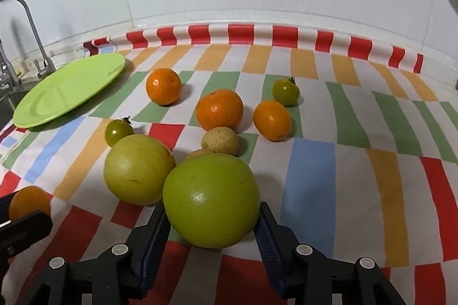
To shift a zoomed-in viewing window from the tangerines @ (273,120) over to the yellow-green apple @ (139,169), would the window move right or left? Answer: left
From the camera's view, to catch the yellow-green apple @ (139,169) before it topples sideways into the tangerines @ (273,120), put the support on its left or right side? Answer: right
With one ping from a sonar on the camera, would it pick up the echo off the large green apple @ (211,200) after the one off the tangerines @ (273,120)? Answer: no
